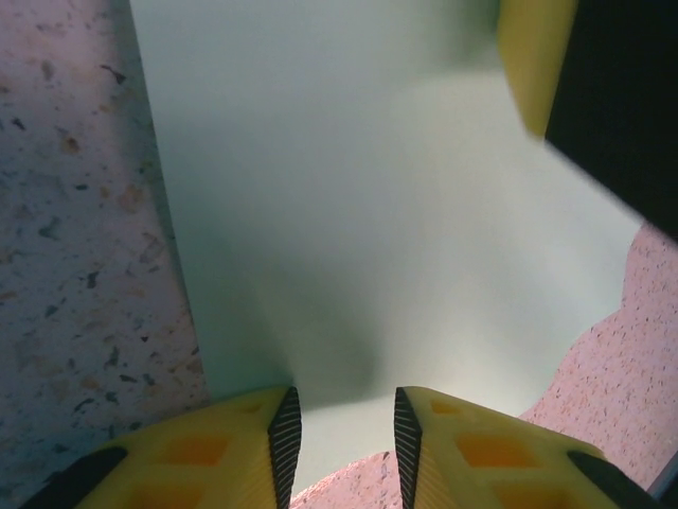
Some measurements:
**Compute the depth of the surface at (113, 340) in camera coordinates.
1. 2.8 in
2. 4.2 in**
1

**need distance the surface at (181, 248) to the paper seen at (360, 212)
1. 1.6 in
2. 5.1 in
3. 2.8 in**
1

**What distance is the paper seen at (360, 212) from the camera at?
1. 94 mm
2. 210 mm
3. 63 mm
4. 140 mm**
1

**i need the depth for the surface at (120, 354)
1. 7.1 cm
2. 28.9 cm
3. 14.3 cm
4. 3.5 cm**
1

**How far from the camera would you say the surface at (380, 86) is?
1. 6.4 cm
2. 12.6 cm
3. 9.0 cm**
3

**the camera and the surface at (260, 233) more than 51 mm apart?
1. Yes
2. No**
1

